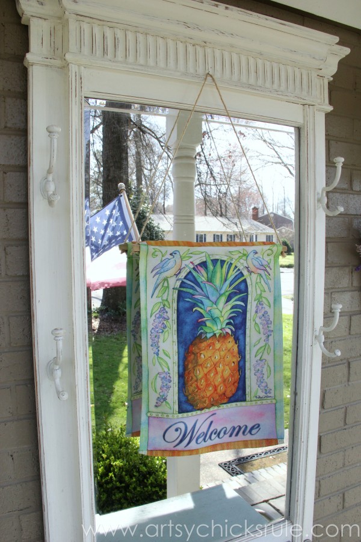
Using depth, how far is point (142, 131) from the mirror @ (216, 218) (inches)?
~9 in
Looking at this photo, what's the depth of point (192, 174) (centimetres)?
~113 cm
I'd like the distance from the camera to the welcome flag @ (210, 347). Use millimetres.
~1131 mm
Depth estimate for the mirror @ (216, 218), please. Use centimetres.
~115 cm
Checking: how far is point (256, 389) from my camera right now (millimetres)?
~1178 mm
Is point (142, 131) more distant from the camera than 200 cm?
No
